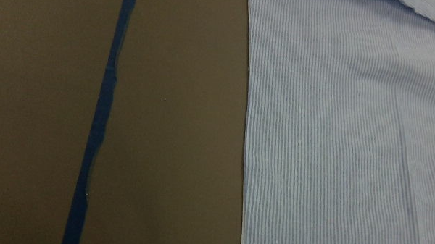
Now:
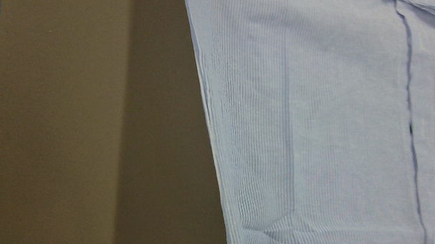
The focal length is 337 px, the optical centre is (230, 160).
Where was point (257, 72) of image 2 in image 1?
[369, 131]
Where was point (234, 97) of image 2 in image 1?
[347, 159]
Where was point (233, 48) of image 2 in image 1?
[343, 106]
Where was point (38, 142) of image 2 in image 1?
[153, 210]
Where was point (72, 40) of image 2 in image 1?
[185, 103]
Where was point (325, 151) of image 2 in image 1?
out of view
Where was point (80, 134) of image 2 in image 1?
[193, 201]
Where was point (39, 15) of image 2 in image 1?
[154, 79]
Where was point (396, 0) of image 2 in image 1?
out of view
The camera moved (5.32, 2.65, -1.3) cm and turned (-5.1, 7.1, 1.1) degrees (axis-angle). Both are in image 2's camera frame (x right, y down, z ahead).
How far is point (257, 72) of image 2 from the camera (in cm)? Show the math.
Same point in image 1: (369, 131)
Lens distortion: small
Corrected for the turn = (369, 131) rotated by (5.1, -7.1, -1.1) degrees = (323, 100)
Shift in x = 323 - 257 = 66 px
Pixels from centre = 323 - 230 = 93 px
Depth = (focal length · move right - pixels from centre · move ahead) / shift = (337 · 5.32 - 93 · (-1.3)) / 66 = (1792.84 - (-120.9)) / 66 = 1913.74 / 66 = 29.0 cm
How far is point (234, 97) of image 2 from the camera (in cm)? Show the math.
Same point in image 1: (347, 159)
Lens distortion: small
Corrected for the turn = (347, 159) rotated by (5.1, -7.1, -1.1) degrees = (302, 128)
Shift in x = 302 - 234 = 68 px
Pixels from centre = 302 - 230 = 72 px
Depth = (focal length · move right - pixels from centre · move ahead) / shift = (337 · 5.32 - 72 · (-1.3)) / 68 = (1792.84 - (-93.6)) / 68 = 1886.44 / 68 = 27.7 cm
